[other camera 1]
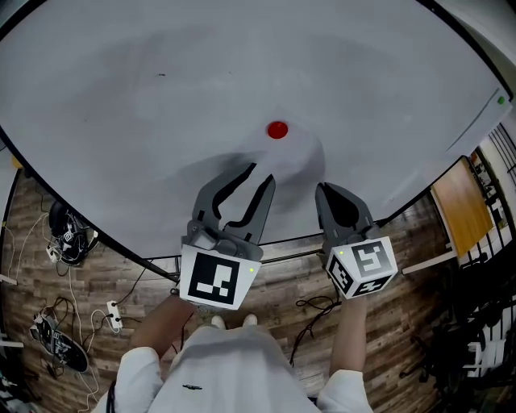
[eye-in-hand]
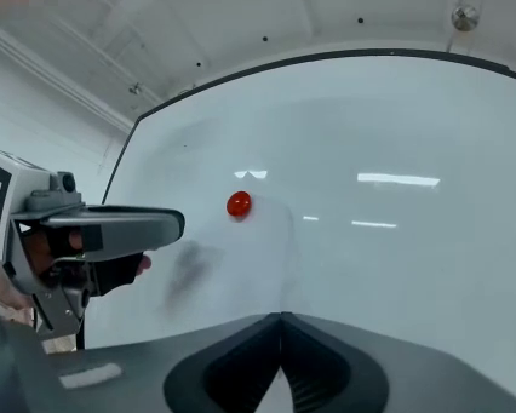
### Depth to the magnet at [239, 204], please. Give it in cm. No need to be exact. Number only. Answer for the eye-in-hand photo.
20

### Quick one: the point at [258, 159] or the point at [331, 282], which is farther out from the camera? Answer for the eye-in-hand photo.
point at [258, 159]

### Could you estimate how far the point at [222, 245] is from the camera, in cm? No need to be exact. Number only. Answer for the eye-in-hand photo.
20

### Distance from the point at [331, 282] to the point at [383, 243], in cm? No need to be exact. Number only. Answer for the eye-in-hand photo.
6

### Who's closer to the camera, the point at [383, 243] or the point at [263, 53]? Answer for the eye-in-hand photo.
point at [383, 243]

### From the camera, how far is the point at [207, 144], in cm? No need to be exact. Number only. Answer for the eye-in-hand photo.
28

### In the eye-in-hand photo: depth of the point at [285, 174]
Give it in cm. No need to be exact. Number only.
19

